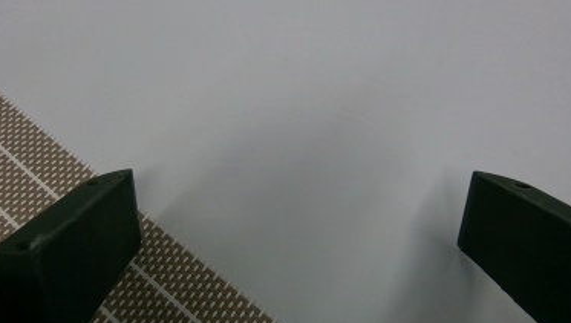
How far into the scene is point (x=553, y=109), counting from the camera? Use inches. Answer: approx. 5.0 inches
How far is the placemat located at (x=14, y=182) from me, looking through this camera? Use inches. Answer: approx. 4.0 inches
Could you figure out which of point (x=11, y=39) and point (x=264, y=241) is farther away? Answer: point (x=11, y=39)
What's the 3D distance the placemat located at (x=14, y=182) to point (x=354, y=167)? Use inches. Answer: approx. 4.3 inches
